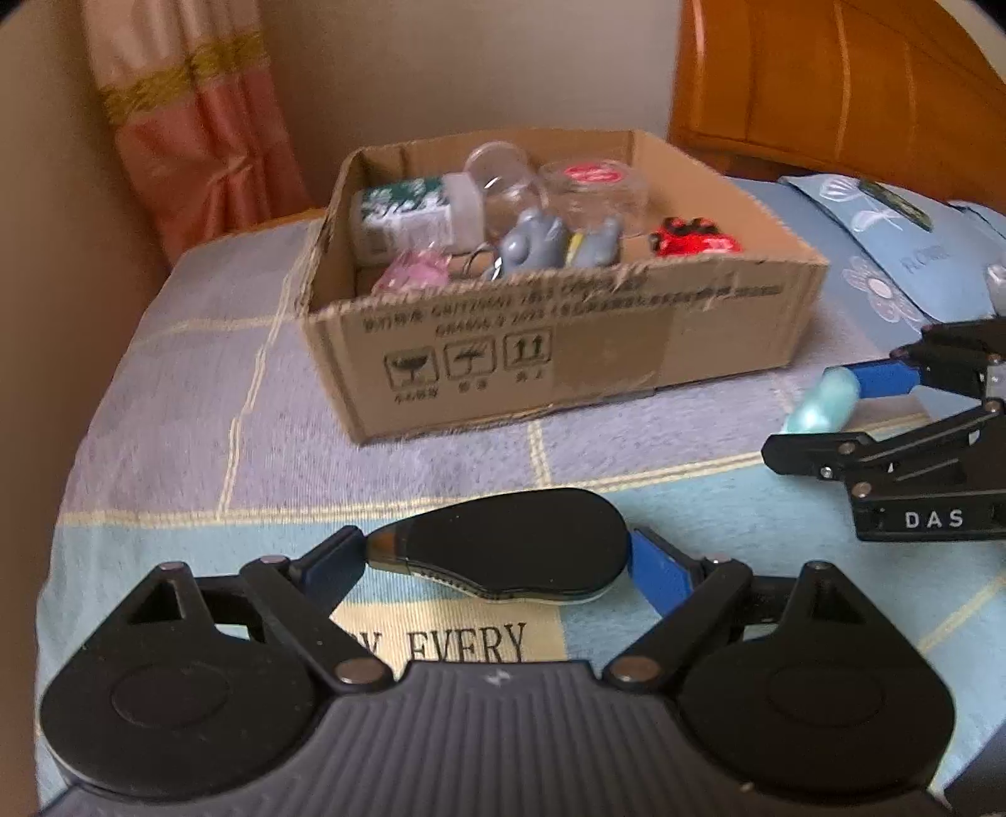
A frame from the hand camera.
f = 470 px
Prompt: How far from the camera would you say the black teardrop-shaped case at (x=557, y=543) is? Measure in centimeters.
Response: 13.9 centimeters

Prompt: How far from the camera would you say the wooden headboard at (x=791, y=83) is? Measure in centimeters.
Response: 55.6 centimeters

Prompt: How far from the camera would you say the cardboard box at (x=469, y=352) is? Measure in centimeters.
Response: 18.7 centimeters

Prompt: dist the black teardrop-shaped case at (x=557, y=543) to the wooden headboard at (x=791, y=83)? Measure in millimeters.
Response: 931 millimeters

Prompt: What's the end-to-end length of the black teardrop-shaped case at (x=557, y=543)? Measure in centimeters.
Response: 8.2 centimeters

